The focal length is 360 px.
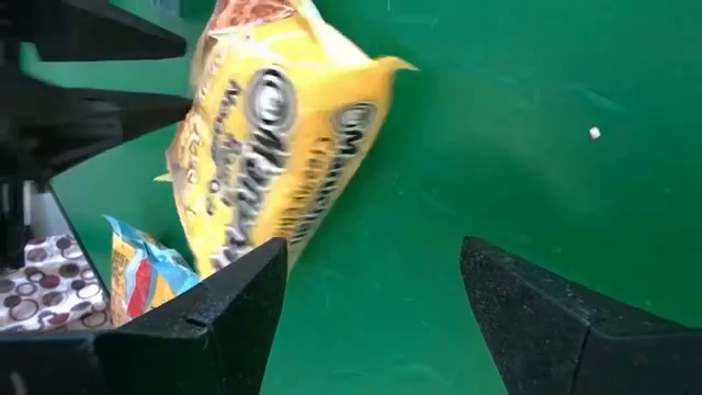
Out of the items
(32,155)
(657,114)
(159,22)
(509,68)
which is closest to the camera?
(657,114)

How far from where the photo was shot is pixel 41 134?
0.140 m

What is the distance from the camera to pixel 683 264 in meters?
0.095

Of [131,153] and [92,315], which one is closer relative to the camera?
[131,153]

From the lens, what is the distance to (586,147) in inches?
4.12

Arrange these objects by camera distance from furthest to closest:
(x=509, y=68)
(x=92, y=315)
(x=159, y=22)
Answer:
(x=92, y=315) → (x=159, y=22) → (x=509, y=68)

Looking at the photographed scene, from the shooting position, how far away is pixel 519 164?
0.383ft

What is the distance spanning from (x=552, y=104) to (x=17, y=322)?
2878 millimetres

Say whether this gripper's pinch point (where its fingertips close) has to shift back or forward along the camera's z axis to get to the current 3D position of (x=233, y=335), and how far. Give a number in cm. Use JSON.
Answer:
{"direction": "back", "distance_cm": 4.4}

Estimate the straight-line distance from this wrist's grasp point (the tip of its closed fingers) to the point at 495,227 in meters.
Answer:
0.044

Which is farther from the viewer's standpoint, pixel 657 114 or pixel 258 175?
pixel 258 175

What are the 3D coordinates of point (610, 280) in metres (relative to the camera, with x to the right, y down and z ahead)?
(0.078, 0.025, 0.105)

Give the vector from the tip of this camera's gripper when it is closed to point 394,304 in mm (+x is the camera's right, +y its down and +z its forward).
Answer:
(9, 28, 46)

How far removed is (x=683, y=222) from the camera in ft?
0.308

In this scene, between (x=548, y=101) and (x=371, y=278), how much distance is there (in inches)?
3.86

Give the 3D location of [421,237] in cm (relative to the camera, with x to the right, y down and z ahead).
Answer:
(2.9, 1.6, 14.3)

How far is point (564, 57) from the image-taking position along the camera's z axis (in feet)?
0.344

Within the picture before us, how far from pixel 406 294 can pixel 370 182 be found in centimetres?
5.0

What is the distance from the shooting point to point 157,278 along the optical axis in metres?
0.229

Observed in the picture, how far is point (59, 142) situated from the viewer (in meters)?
0.150

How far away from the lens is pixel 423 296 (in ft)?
0.478

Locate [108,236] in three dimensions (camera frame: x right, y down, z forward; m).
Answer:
(-0.241, 0.039, 0.355)

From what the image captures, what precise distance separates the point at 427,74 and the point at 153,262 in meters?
0.208

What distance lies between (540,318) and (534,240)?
5.1 cm

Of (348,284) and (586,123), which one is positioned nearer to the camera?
(586,123)

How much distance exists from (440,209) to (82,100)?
6.00 inches

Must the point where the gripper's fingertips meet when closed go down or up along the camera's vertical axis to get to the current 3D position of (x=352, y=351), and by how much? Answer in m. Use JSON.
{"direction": "down", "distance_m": 0.057}
